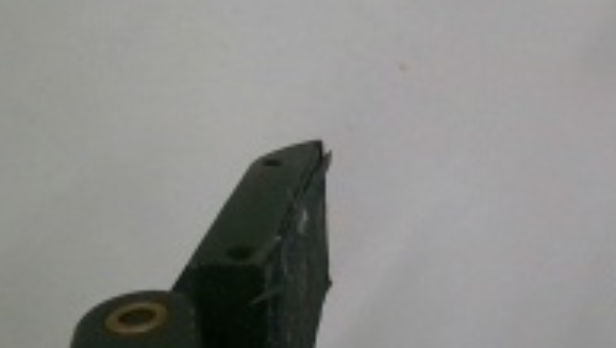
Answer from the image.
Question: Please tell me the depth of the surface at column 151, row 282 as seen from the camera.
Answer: I'd say 6.6 in.

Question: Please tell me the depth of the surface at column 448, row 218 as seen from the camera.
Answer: I'd say 7.3 in.

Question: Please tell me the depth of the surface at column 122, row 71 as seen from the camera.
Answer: I'd say 7.6 in.

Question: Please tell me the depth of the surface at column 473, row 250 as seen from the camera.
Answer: I'd say 7.2 in.

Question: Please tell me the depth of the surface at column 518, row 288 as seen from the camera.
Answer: I'd say 7.1 in.

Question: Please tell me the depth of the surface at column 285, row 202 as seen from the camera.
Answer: I'd say 3.4 in.

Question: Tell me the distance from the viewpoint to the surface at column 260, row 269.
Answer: It's roughly 2.9 in from the lens.

